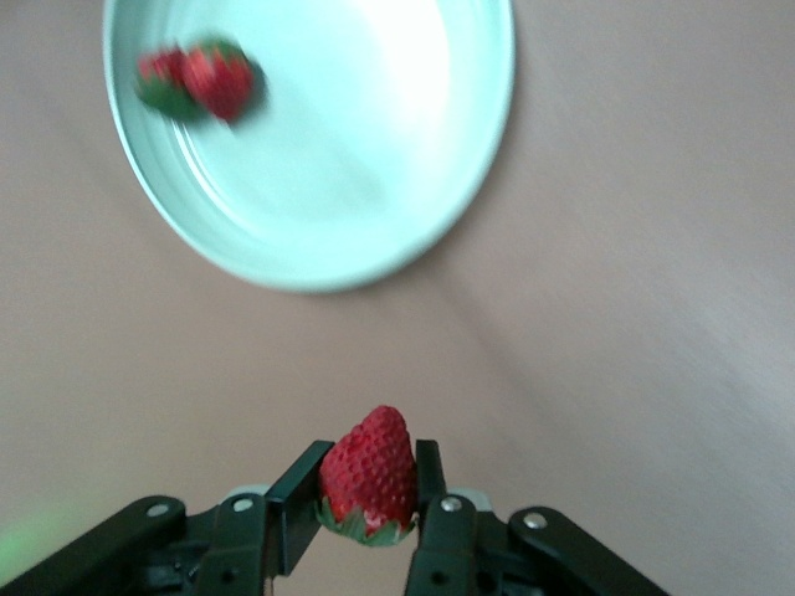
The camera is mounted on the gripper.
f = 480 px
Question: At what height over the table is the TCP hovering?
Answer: approximately 100 mm

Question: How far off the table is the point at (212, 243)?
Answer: approximately 20 mm

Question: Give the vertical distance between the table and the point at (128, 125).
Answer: approximately 23 mm

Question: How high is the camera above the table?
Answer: approximately 237 mm

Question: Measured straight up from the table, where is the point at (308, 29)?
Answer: approximately 0 mm

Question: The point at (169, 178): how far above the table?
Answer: approximately 16 mm

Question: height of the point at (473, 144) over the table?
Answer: approximately 18 mm

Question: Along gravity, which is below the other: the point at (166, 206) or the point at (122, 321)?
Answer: the point at (122, 321)

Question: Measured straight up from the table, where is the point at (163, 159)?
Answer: approximately 15 mm

